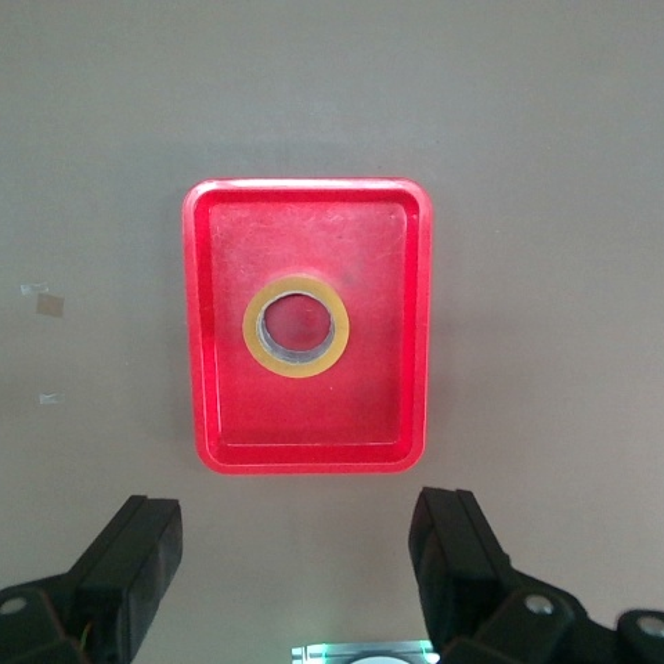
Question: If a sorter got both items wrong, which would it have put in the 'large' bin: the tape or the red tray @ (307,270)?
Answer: the tape

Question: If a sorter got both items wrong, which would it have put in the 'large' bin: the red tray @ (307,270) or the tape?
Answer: the tape

